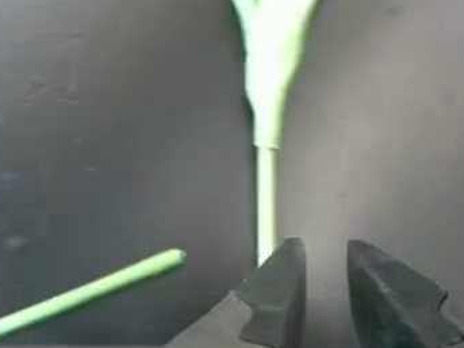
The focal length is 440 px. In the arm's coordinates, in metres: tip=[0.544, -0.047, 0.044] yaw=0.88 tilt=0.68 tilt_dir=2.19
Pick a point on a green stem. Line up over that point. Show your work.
Green stem: at (168, 259)
Spot straight below the gripper: (296, 271)
Error right in the image ≈ -0.041 m
Error up in the image ≈ 0.002 m
Image right, in the arm's axes = (cos(yaw), sin(yaw)) = (cos(0.88), sin(0.88)) = (0.637, 0.771)
Image up, in the arm's axes = (-sin(yaw), cos(yaw)) = (-0.771, 0.637)
Move = error right × image right + error up × image up = -0.041 × (0.637, 0.771) + 0.002 × (-0.771, 0.637) = (-0.028, -0.030) m
New position = tip + move = (0.544, -0.047) + (-0.028, -0.030) = (0.516, -0.077) m
Length of the move = √((-0.028)² + (-0.030)²) = 0.041 m
Lined up to begin with (within 0.02 m)? 0.041 ≥ 0.02, so no
